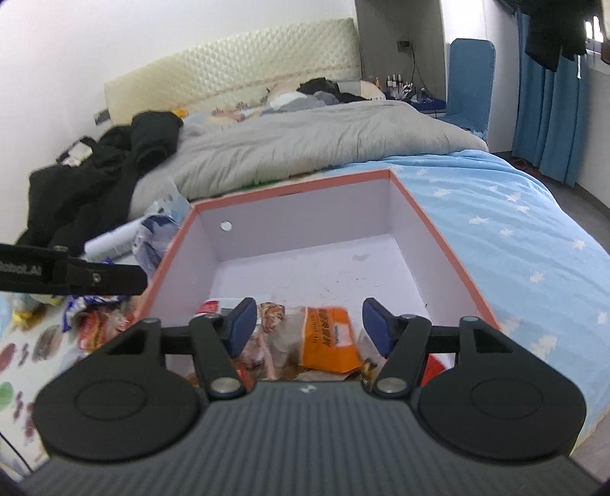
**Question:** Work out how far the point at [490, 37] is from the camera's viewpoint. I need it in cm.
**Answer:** It's roughly 121.6 cm from the lens.

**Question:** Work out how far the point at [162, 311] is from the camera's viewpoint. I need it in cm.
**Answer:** Close to 27.0 cm.

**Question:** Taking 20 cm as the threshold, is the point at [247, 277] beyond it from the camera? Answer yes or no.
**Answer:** Yes

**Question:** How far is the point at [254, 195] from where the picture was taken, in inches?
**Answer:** Its depth is about 16.0 in.

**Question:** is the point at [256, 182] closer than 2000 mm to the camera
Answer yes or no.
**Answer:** Yes

